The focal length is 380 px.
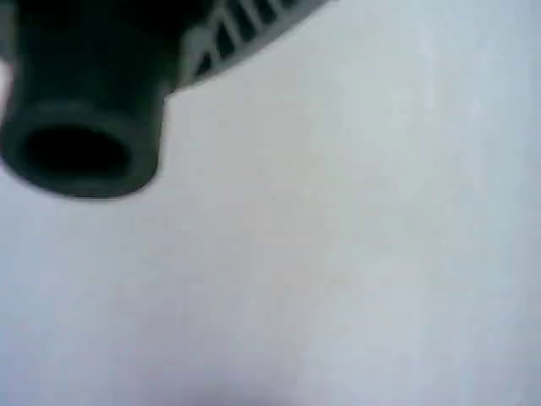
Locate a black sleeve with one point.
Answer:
(80,140)

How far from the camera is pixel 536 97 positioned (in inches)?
7.44
